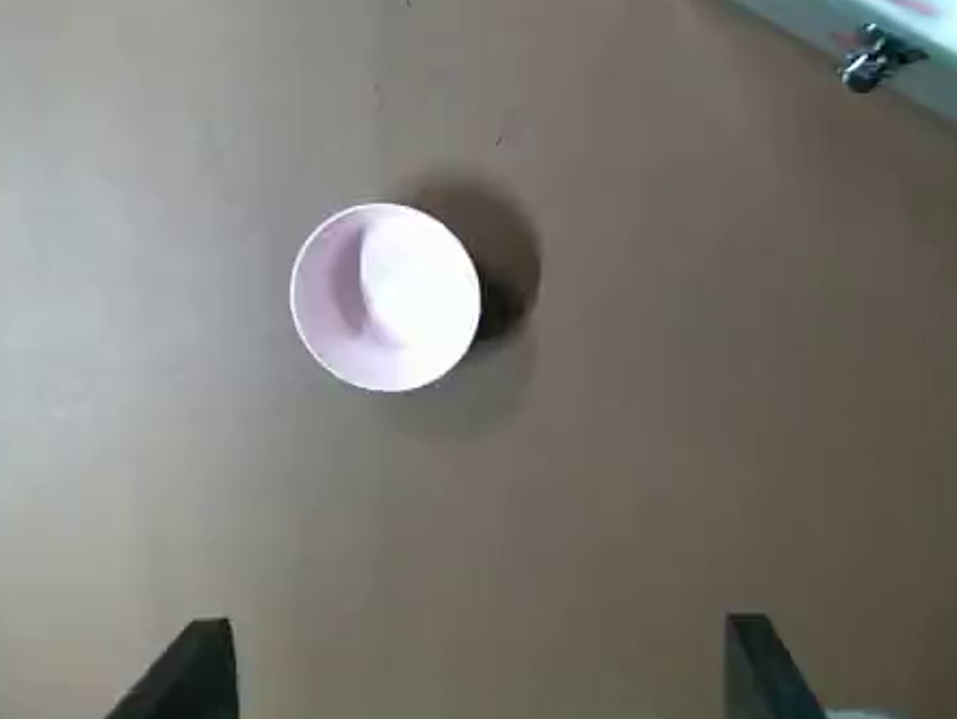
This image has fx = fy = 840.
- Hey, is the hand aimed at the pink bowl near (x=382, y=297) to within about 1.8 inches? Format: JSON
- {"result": false}
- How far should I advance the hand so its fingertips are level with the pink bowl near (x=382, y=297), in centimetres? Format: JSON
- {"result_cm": 41.5}
